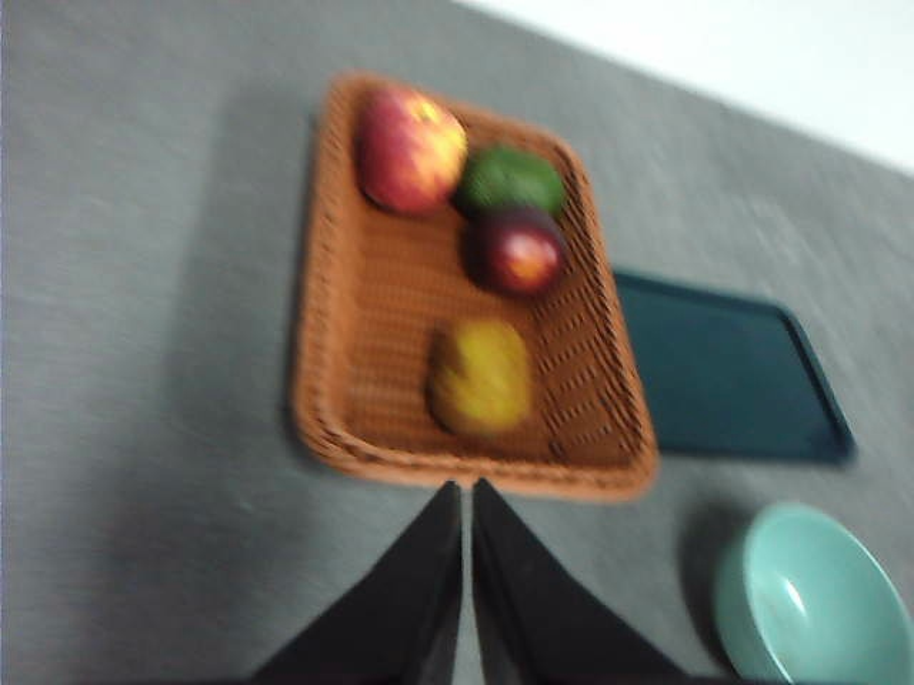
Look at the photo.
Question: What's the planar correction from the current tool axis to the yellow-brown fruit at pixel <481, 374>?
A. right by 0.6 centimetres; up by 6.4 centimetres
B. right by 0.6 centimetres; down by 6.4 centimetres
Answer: B

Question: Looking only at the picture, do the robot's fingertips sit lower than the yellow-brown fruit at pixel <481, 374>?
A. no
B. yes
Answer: B

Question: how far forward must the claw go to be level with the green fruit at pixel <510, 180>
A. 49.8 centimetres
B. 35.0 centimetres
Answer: B

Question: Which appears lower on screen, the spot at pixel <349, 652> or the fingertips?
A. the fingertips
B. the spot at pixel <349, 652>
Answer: B

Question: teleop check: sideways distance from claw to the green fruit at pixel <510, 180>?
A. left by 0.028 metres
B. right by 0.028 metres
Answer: B

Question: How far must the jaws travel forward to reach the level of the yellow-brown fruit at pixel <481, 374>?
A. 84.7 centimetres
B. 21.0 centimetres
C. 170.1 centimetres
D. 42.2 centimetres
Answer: B

